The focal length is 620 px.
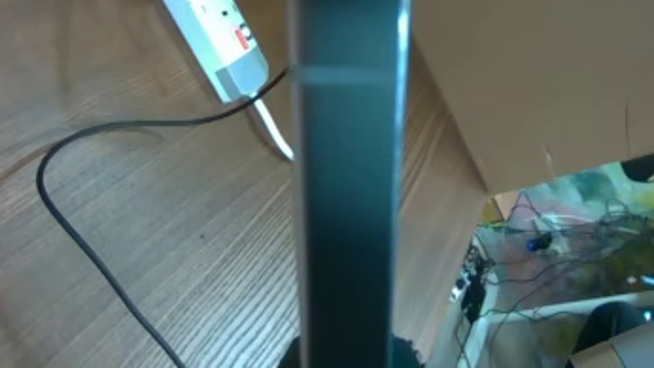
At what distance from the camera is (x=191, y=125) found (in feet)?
1.669

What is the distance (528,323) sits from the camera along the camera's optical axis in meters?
2.440

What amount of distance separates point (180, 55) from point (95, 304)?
21.8cm

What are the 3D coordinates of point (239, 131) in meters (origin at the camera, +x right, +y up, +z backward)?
(-0.078, 0.048, -0.552)

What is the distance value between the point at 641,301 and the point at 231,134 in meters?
1.940

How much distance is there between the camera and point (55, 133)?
0.412 m

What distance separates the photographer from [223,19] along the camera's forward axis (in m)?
0.531

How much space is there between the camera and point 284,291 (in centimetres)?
55.1

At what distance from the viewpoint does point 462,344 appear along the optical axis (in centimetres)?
247.8

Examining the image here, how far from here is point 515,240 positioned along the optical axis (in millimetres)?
2633

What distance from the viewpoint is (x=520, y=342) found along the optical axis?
2.439 meters

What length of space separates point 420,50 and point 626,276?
5.830 ft

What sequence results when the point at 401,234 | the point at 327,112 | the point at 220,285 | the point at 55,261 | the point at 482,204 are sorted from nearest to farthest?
the point at 327,112
the point at 55,261
the point at 220,285
the point at 401,234
the point at 482,204

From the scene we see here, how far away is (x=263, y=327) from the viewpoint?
52.2cm

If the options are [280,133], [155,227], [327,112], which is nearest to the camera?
[327,112]

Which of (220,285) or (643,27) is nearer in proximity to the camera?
(220,285)

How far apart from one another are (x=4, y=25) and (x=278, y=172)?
0.262m

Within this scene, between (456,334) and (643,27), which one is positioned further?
(456,334)

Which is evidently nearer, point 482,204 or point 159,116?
point 159,116

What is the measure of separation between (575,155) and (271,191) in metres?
0.523

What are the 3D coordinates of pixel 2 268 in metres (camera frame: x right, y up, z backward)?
(-0.189, -0.049, -0.366)

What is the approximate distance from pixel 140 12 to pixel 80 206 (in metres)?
0.173

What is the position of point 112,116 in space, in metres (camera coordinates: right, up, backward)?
(-0.155, 0.050, -0.449)
